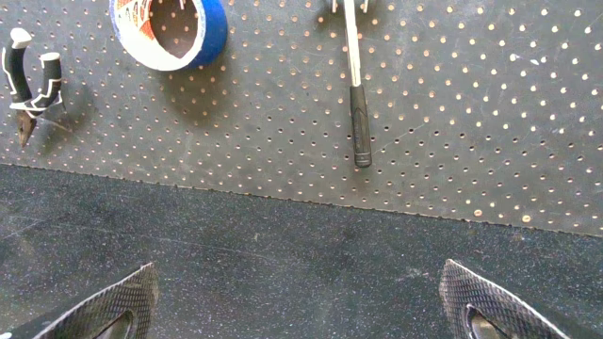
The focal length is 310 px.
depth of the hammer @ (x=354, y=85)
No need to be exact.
About 308mm

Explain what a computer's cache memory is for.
It keeps frequently used data close to the processor so it can be accessed quickly.

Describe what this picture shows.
A roll of blue tape and a couple of hand tools hang on a dark perforated board above a speckled black surface, with two gripper fingers visible at the bottom.

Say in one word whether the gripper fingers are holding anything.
No

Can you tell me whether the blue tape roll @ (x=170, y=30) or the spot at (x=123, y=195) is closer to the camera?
The blue tape roll @ (x=170, y=30)

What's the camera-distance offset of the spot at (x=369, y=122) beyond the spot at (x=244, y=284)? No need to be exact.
About 50mm

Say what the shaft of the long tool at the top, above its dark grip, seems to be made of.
It seems to be made of metal.

